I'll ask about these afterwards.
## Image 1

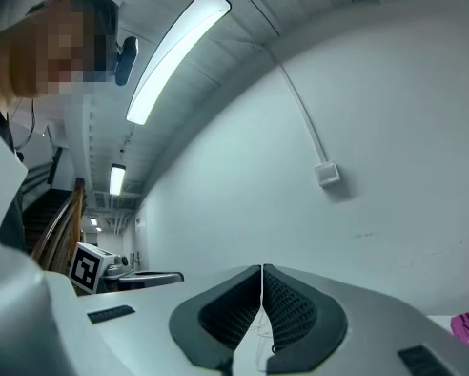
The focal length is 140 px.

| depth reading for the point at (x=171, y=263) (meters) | 1.50 |
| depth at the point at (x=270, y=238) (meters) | 0.66 |
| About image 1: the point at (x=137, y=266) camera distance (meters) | 3.00 |
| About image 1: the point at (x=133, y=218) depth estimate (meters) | 3.50 |
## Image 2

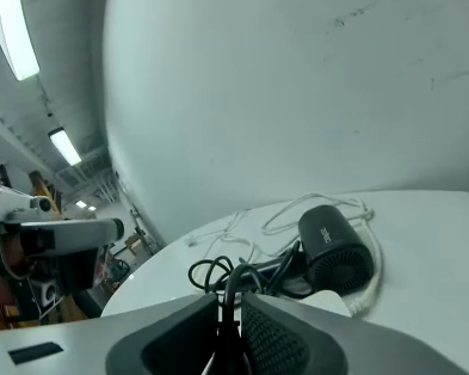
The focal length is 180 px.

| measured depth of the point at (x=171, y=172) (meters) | 1.07 |
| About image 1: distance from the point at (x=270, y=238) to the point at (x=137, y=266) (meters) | 3.86 |
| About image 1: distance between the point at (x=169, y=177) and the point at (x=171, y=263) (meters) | 1.01 |
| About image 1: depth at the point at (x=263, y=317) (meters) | 0.52 |
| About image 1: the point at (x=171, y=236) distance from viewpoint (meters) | 1.55 |
